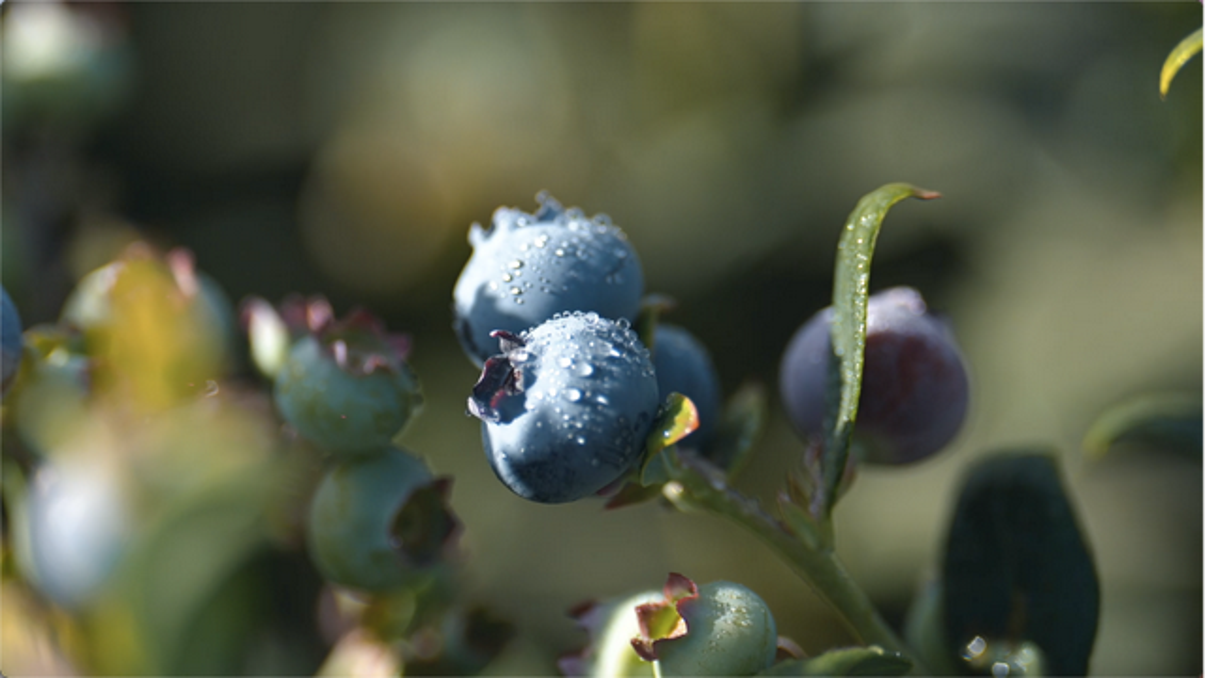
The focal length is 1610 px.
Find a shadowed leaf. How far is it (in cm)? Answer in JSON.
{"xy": [1149, 424], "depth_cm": 16.2}
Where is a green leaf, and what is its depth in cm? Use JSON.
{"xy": [851, 326], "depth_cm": 13.1}
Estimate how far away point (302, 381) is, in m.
0.144
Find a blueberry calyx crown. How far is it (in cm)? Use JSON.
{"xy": [498, 379], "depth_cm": 12.5}
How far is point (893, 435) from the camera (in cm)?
15.2
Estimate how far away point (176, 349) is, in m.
0.153
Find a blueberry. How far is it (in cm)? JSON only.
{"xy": [543, 274], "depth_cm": 13.3}
